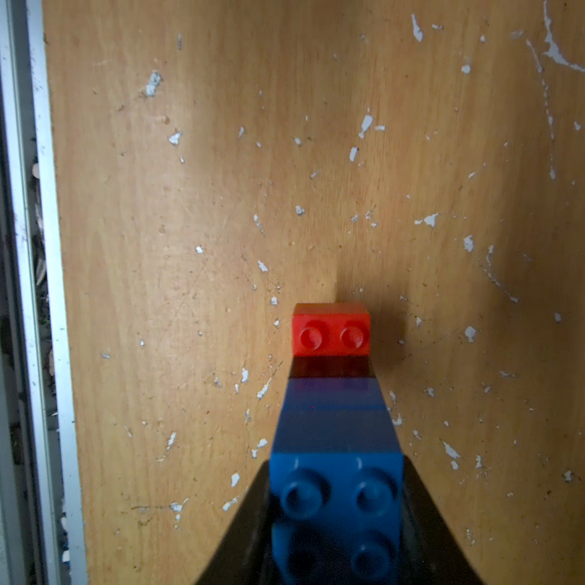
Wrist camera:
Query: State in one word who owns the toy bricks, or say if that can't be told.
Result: Unknown
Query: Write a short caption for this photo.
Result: Toy bricks above a scuffed wooden surface
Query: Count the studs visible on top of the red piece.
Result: Two studs
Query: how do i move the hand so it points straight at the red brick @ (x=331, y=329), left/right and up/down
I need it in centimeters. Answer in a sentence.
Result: Shift it 0.2 cm right and 2.2 cm up.
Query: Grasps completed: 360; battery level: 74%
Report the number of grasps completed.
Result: 360 grasps have been completed.
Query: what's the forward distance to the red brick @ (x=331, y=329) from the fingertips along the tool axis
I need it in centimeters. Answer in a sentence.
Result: That'd be 3.9 cm.
